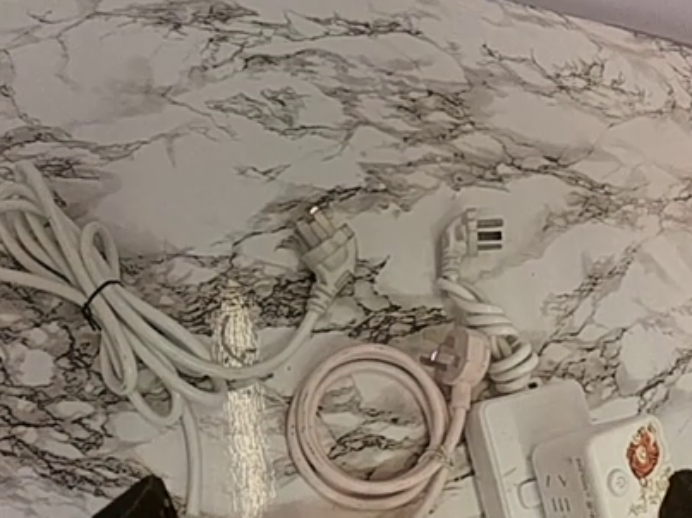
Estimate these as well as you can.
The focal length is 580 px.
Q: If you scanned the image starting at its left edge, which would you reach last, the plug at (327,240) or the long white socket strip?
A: The long white socket strip
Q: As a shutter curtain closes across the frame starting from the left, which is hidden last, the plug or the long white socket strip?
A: The long white socket strip
